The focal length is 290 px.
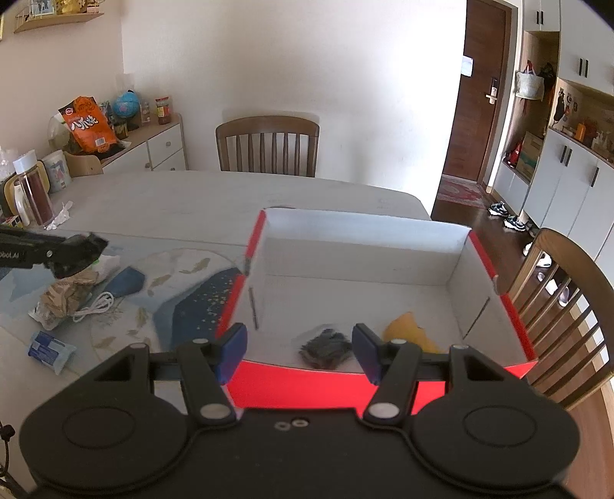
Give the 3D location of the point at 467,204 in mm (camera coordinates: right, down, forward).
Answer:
(1560, -543, 2304)

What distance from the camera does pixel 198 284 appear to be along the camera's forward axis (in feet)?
1.30

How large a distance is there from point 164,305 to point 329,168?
1.14 meters

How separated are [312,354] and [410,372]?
232 millimetres

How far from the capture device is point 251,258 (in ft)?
0.94

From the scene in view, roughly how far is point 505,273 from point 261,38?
200.4cm

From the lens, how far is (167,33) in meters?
0.92

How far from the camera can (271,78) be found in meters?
1.07

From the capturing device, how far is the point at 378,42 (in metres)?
0.90

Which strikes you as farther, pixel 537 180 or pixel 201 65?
pixel 537 180

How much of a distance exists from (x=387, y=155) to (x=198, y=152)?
0.95m

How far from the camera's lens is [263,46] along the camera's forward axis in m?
0.97

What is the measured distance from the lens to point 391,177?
1292mm

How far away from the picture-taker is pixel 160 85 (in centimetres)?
111.0

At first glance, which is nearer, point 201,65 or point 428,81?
point 428,81

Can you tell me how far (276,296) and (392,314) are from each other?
0.513 ft

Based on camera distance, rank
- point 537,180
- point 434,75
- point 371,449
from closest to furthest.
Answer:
point 371,449 < point 434,75 < point 537,180

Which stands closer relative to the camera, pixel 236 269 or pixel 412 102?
pixel 236 269

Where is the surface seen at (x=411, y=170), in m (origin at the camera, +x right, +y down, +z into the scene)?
(0.530, -0.441, 1.250)

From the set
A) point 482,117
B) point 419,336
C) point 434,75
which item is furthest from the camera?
point 482,117

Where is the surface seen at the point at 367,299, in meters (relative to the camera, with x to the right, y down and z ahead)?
(0.089, 0.051, 0.378)

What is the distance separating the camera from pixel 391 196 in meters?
0.62

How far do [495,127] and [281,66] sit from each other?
2509 mm
